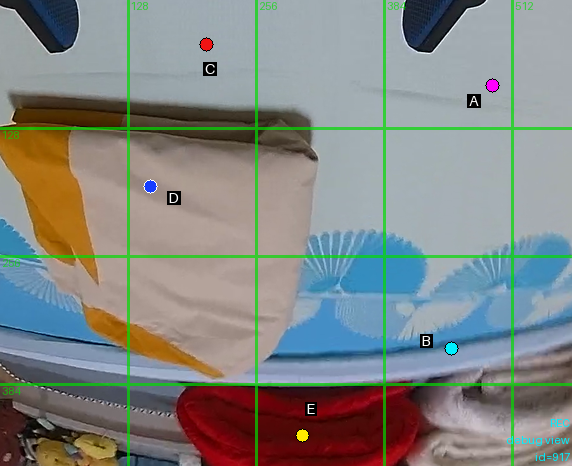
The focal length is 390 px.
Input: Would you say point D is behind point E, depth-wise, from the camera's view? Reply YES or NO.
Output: NO
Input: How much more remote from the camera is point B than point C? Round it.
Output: Approximately 45 centimetres.
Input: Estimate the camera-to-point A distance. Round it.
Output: About 29 centimetres.
